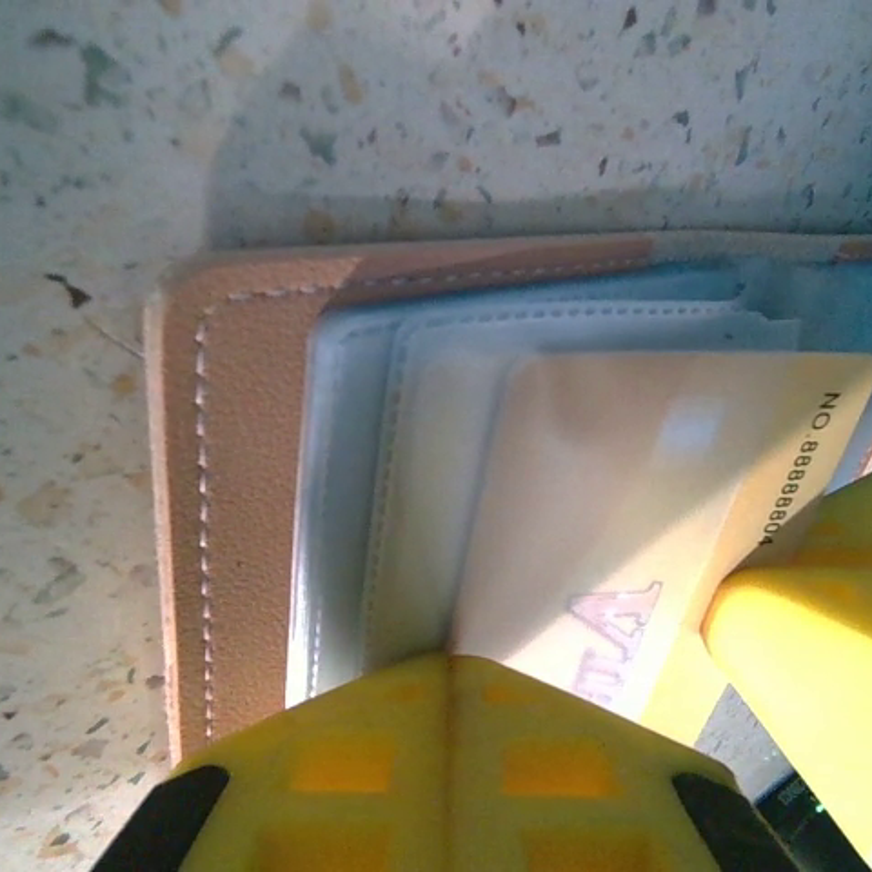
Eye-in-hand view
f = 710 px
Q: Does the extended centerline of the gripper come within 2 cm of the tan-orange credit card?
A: no
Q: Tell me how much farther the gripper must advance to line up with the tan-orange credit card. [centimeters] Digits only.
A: 1.3
